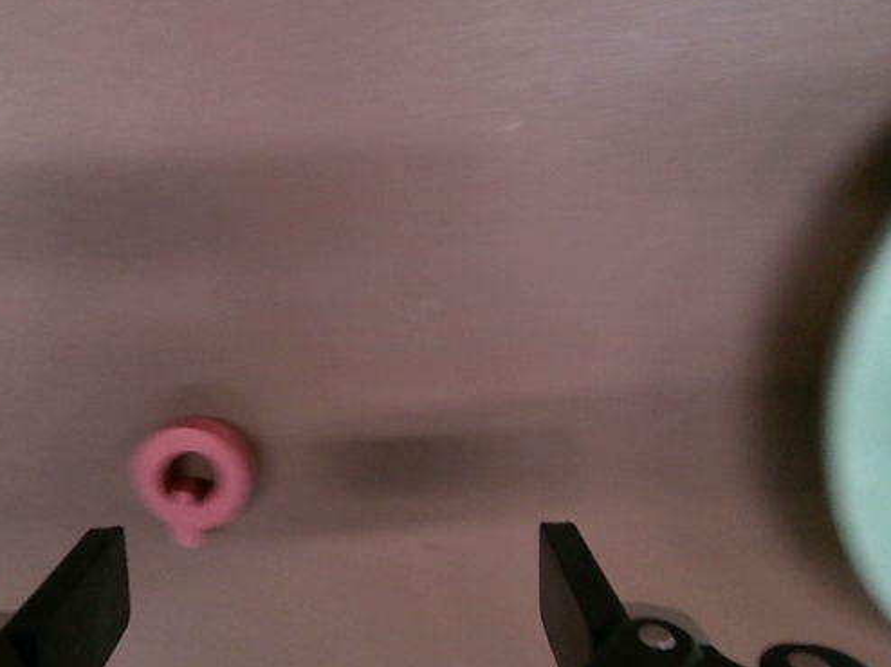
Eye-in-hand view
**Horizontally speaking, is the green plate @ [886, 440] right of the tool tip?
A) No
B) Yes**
B)

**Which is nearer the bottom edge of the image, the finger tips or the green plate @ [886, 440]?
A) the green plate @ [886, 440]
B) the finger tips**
B)

